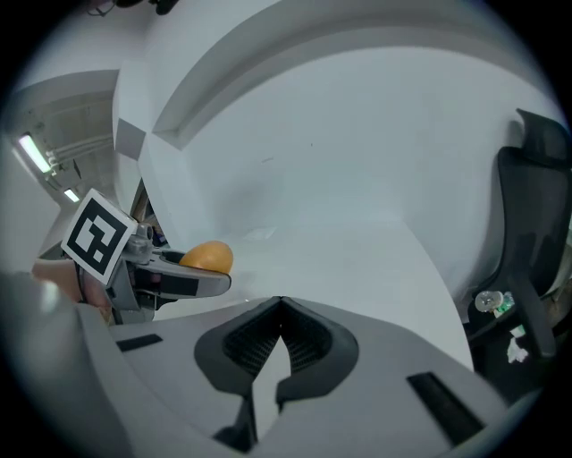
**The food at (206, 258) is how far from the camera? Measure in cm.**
The image puts the food at (206, 258) at a depth of 15.5cm.

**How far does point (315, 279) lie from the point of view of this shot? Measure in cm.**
The depth of point (315, 279) is 26.8cm.

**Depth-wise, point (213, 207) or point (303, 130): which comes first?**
Comparing how far point (213, 207) and point (303, 130) are from the camera, the nearer is point (303, 130).

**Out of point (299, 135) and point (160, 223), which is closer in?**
Between point (160, 223) and point (299, 135), the nearer to the camera turns out to be point (299, 135).

